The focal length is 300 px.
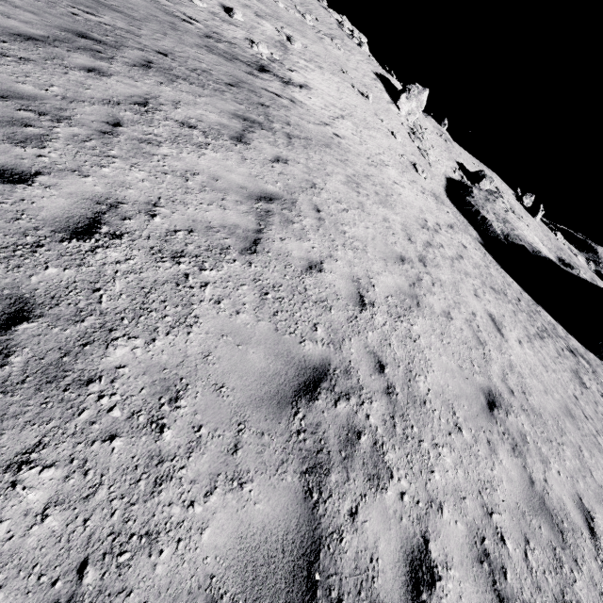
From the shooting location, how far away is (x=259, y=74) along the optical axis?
46.6 ft

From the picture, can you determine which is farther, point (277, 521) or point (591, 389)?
point (591, 389)

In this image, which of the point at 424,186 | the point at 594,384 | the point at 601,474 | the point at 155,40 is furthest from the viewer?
the point at 424,186

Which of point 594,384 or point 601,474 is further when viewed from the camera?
point 594,384

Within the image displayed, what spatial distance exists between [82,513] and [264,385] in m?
1.69

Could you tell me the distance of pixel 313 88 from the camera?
63.7 ft

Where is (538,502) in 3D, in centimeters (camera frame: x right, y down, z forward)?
(339, 287, 431)

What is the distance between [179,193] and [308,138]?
26.2 feet

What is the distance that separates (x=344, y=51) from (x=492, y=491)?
3999 centimetres

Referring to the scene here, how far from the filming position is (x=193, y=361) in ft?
9.80

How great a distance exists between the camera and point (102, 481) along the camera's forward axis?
2035 millimetres

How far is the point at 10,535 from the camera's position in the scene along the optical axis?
5.54 ft

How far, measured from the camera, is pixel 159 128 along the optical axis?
5.72 m

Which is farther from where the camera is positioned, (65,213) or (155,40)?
(155,40)

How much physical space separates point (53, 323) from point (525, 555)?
5.50 meters

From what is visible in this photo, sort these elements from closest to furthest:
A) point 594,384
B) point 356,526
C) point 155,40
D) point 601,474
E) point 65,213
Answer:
1. point 356,526
2. point 65,213
3. point 601,474
4. point 155,40
5. point 594,384

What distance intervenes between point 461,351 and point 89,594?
6661 mm

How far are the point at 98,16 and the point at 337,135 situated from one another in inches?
393

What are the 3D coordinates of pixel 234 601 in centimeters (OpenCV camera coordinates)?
(-44, 195, 196)

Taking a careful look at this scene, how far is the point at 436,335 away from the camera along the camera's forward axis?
20.6 ft

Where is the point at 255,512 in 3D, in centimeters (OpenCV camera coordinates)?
(-36, 165, 236)

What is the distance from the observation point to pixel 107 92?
5645 millimetres

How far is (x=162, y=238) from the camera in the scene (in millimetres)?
3914
